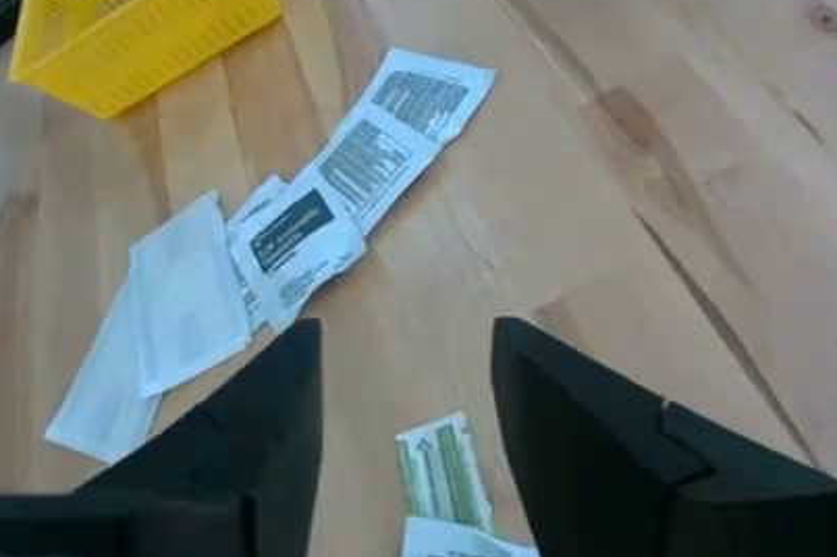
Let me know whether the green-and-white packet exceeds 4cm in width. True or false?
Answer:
False
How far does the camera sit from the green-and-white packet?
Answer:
About 20.6cm
